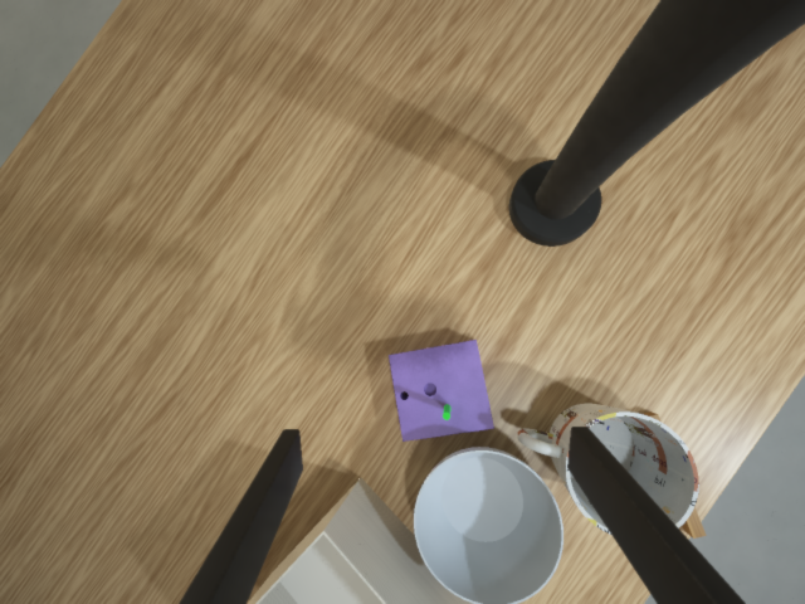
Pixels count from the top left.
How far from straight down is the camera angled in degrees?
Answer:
Roughly 11°.
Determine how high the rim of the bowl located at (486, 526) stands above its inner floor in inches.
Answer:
Roughly 2.1 inches.
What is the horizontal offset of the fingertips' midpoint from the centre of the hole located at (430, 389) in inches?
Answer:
Roughly 0.7 inches.
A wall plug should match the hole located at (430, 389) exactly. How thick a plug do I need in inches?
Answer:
Roughly 0.5 inches.
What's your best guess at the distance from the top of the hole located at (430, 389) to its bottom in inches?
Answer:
Roughly 0.3 inches.
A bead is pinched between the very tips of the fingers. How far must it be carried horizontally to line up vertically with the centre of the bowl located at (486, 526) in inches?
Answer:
Roughly 4.6 inches.
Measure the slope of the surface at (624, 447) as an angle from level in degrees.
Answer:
Roughly 0°.
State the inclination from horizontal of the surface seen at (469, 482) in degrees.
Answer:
Roughly 0°.
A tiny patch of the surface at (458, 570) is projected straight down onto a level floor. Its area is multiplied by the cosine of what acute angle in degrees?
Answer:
Roughly 72°.
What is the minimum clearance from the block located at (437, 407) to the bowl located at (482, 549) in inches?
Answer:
Roughly 0.6 inches.
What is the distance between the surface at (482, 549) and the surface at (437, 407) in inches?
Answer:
Roughly 5.7 inches.
